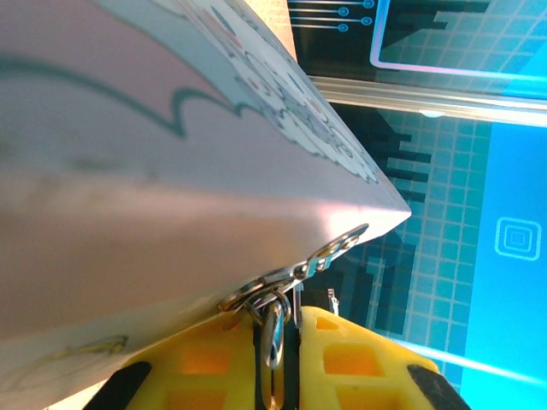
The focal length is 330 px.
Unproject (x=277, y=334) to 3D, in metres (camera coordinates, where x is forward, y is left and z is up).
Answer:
(0.069, -0.001, -0.027)

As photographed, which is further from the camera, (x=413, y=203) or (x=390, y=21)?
(x=413, y=203)

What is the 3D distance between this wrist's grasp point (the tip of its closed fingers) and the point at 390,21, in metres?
0.610

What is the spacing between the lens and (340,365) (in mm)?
68

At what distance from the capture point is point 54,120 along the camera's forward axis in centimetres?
3.2

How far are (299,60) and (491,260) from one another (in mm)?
559

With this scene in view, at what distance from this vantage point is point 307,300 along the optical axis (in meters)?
0.182

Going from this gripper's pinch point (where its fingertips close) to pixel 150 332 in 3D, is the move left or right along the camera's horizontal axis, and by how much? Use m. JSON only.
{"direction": "left", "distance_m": 0.025}

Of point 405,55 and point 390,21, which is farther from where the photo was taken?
point 405,55

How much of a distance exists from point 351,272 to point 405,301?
115 millimetres

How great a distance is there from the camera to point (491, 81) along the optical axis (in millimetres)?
633

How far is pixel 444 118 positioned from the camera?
0.712m

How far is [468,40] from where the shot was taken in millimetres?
556

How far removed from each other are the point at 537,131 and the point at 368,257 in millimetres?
428

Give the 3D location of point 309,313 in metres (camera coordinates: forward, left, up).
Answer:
(0.085, -0.009, -0.028)

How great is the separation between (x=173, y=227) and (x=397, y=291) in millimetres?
682

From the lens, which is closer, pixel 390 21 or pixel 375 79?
pixel 390 21

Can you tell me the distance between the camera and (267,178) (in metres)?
0.055

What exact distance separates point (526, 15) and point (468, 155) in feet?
0.869

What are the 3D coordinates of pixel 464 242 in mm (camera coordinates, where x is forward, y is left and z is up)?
(650, -376, -74)

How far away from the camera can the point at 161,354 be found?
0.065 metres

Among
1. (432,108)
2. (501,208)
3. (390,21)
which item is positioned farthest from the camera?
(432,108)

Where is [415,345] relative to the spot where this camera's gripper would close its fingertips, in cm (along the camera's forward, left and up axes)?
(53.0, -26.8, -23.2)

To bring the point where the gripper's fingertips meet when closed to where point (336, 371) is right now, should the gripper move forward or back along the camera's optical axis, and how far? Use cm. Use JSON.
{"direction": "back", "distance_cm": 2.8}

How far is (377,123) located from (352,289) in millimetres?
365

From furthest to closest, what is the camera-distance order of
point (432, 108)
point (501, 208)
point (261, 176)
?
1. point (432, 108)
2. point (501, 208)
3. point (261, 176)

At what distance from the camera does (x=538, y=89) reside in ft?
2.047
